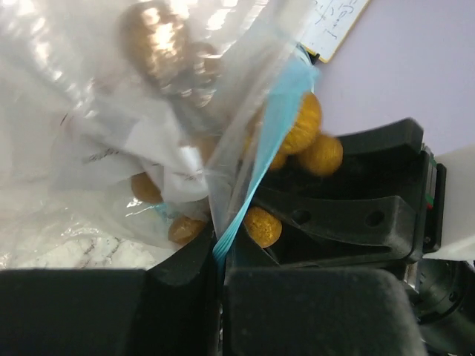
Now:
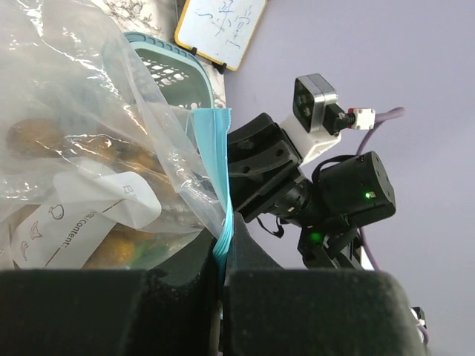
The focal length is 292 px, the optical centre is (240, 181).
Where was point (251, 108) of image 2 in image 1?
[335, 104]
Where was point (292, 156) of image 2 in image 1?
moved
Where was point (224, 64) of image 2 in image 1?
[317, 55]
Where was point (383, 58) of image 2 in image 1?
out of view
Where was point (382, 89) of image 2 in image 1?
out of view
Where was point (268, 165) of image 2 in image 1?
moved
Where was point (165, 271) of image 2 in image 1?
on the gripper
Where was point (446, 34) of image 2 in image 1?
out of view
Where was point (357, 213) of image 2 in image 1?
moved
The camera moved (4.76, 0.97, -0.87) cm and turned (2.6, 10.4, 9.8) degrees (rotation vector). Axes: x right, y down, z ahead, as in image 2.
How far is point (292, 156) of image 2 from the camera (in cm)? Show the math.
Same point in image 1: it moved, so can't triangulate
Depth by eye ~ 25.4 cm
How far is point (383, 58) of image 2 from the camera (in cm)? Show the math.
Same point in image 1: out of view, so can't triangulate
Depth by eye ~ 70.0 cm
